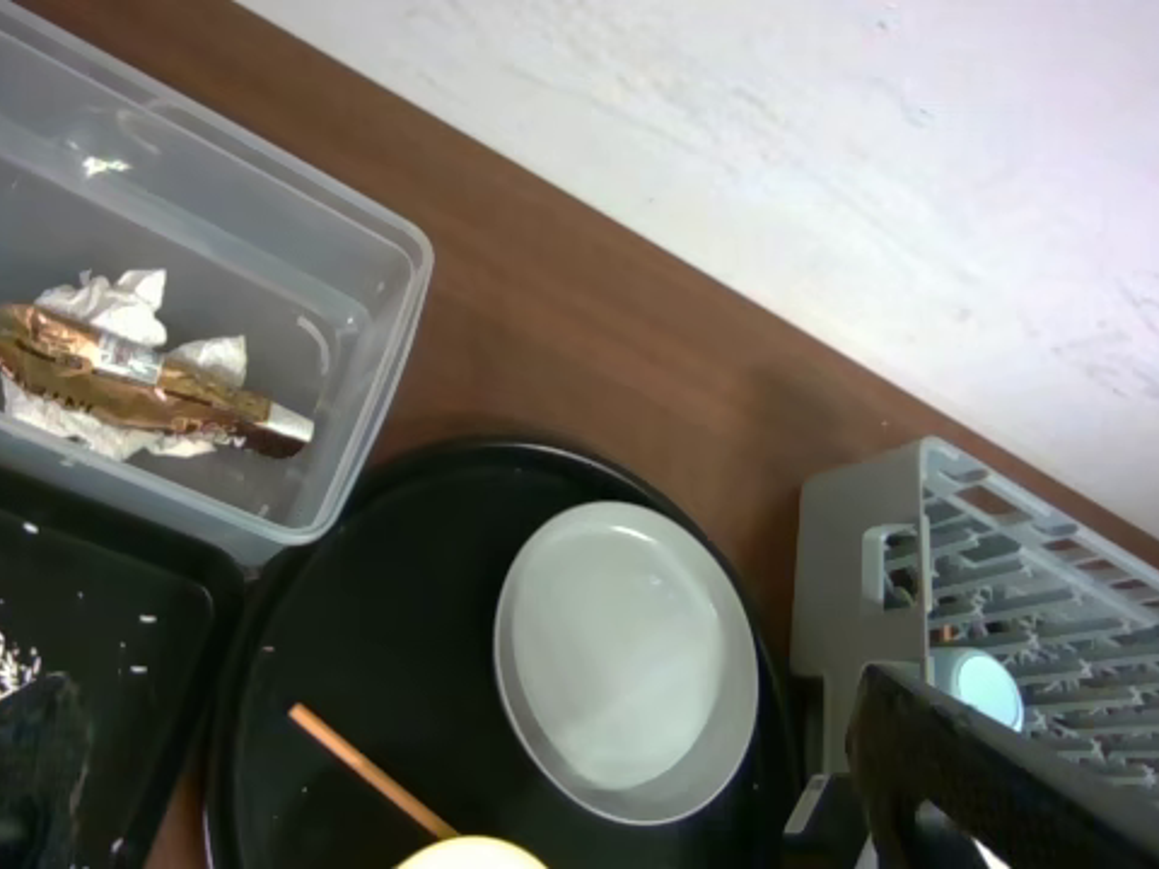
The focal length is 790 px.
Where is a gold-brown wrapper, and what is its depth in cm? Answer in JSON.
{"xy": [71, 363], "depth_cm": 36.4}
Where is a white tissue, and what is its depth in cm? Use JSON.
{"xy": [114, 305], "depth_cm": 38.2}
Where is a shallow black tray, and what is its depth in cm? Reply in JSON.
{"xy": [365, 636], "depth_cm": 43.1}
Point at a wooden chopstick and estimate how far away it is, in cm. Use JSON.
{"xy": [317, 727], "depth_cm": 40.2}
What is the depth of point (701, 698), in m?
0.504
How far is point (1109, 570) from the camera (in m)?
0.617
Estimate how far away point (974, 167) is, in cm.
52.8
